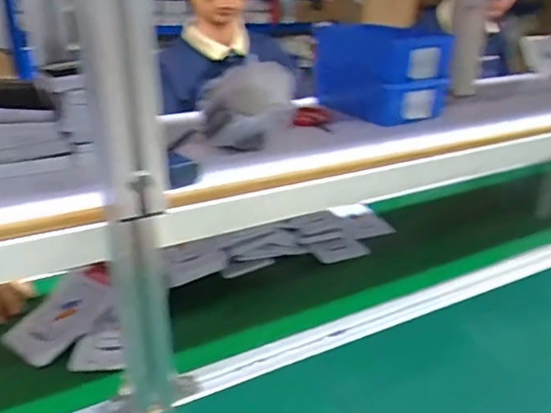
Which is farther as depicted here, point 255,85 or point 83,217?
point 255,85

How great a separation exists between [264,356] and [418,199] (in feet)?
1.966

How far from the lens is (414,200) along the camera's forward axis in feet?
3.714

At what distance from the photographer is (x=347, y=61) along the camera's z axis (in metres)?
0.801

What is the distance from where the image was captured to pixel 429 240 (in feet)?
3.819

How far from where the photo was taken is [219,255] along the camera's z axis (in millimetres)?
775

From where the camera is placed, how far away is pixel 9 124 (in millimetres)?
566

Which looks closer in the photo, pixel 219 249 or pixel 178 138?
pixel 178 138

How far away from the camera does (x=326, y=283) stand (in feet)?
3.521

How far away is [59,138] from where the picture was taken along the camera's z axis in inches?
23.25

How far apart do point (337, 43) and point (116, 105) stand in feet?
1.634

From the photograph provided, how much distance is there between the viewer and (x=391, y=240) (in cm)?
121.8

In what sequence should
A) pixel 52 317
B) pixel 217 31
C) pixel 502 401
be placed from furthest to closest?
pixel 217 31, pixel 502 401, pixel 52 317

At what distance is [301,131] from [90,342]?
0.381m

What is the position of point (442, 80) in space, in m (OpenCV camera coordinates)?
(0.243, -0.183, 0.763)

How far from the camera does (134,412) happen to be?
54.9 cm

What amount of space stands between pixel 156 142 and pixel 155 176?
0.026 meters

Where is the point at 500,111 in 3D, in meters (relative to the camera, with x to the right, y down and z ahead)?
(0.567, -0.240, 1.324)

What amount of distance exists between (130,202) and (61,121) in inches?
8.82

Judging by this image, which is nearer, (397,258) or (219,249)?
(219,249)

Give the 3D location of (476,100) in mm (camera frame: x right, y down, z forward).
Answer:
(531, -281, 1385)

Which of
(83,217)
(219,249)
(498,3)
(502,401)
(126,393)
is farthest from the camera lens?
(498,3)

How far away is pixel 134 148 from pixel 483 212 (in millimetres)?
889
